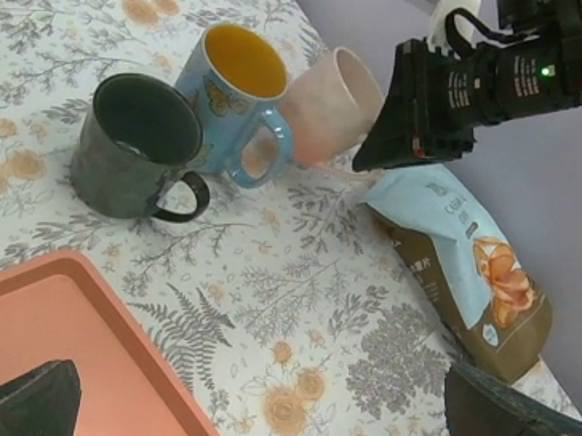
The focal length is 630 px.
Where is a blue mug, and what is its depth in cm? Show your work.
Pixel: (223, 85)
Opposite edges: (229, 24), (238, 185)
Apparent size = √((238 − 229)² + (185 − 24)²) = 161 px
Physical size ≈ 14.1 cm
Depth = focal length × physical size ÷ apparent size = 630 × 14.1 ÷ 161 = 55.2 cm
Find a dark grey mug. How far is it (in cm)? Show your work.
Pixel: (141, 136)
Opposite edges: (139, 74), (139, 216)
Apparent size = 216 − 74 = 142 px
Physical size ≈ 11.5 cm
Depth = focal length × physical size ÷ apparent size = 630 × 11.5 ÷ 142 = 51.0 cm
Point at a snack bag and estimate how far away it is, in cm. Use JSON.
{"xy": [446, 237], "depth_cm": 66.1}
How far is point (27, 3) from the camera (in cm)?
59.3
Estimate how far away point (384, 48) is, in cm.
80.7
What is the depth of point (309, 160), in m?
0.630
